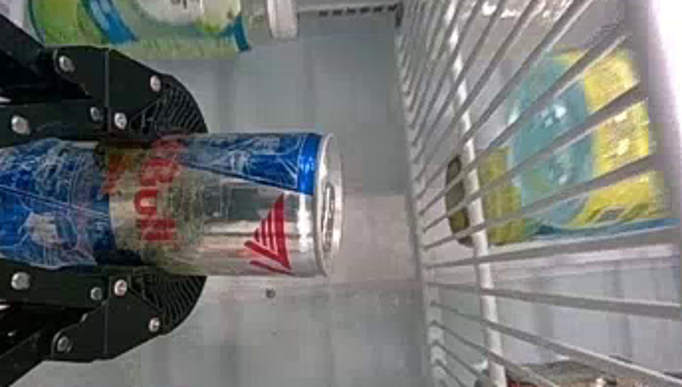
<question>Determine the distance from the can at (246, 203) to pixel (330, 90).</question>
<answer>About 33.5 cm</answer>
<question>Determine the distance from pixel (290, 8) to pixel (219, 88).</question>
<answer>About 18.1 cm</answer>
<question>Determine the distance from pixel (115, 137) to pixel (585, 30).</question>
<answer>About 31.8 cm</answer>
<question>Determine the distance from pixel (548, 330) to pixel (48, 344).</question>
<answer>About 42.9 cm</answer>
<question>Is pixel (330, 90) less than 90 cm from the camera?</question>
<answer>Yes</answer>
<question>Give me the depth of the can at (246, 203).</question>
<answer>About 13.7 cm</answer>
